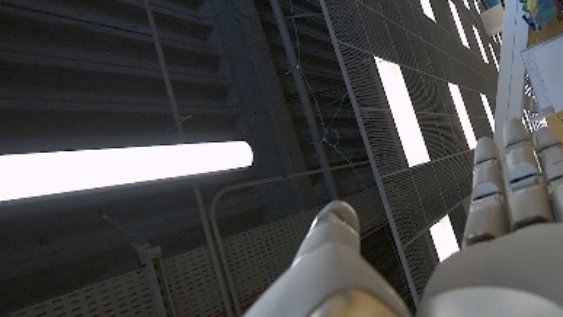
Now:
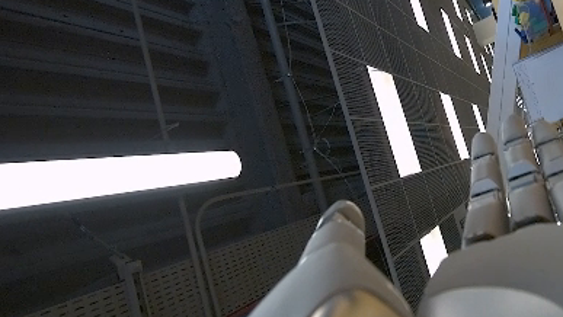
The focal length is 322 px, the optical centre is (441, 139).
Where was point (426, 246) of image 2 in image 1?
[436, 235]
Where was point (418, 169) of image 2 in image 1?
[426, 159]
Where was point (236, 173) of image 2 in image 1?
[248, 163]
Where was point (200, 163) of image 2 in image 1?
[213, 153]
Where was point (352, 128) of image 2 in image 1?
[361, 119]
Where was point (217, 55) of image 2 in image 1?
[227, 50]
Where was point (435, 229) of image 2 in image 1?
[444, 218]
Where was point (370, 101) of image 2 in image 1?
[378, 91]
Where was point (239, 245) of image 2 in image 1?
[253, 233]
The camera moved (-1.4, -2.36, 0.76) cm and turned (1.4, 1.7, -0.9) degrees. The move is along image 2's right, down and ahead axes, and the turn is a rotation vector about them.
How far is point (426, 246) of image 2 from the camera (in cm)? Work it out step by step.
Match in image 1: (436, 235)
Lens distortion: small, but non-square pixels can throw off triangulation
Estimated depth ≈ 357.0 cm
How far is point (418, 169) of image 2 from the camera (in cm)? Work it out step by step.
Match in image 1: (426, 159)
Lens distortion: small
Without the rotation = (426, 159) rotated by (-1.4, -1.7, 0.9) degrees = (416, 167)
Parallax in x = 416 − 418 = -2 px, too small to triangulate
Estimated depth ≈ 398.7 cm
